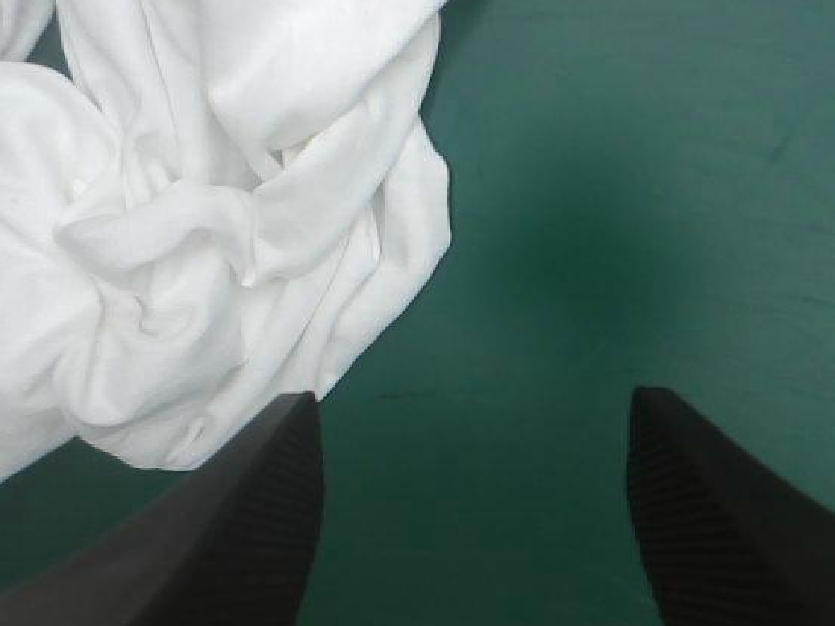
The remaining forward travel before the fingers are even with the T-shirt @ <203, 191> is 0.11 meters.
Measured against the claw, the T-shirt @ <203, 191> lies left.
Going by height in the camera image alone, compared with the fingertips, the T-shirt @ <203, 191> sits higher.
